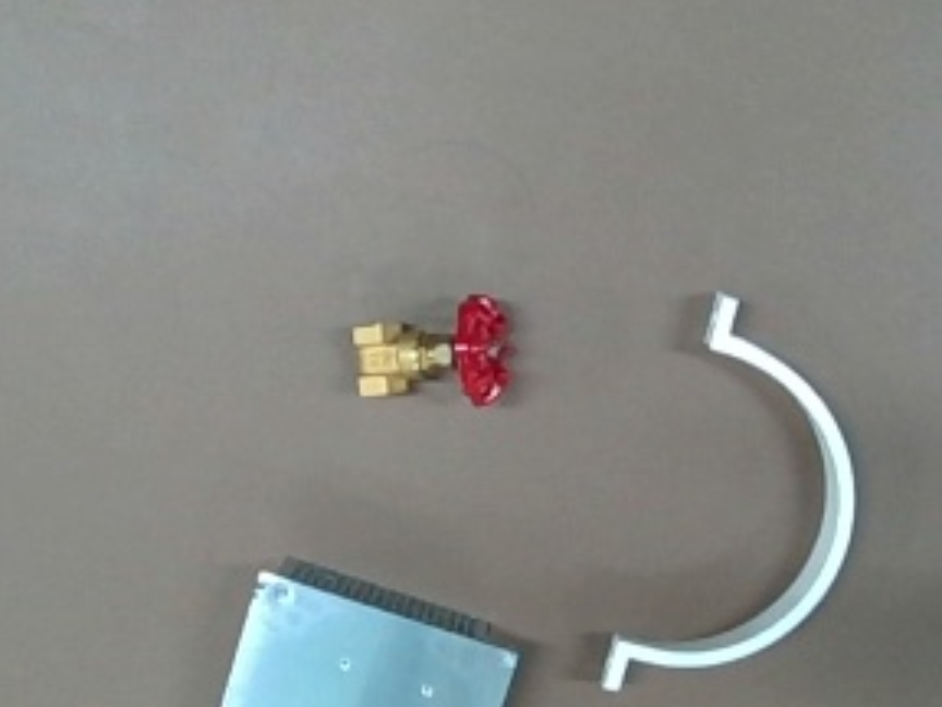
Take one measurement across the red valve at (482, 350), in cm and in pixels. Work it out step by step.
Real span ≈ 4.9 cm
Edges: (482, 296), (482, 404)
Span in the image = 404 - 296 = 108 px
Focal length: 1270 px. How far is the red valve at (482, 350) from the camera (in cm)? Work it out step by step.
Depth = focal length * real span / span in the image = 1270 * 4.9 / 108 = 57.6 cm
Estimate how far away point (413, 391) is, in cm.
62.8
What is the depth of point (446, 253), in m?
0.617
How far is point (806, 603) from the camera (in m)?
0.599
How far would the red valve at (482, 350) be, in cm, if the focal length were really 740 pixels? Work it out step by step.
Depth = focal length * real span / span in the image = 740 * 4.9 / 108 = 33.6 cm
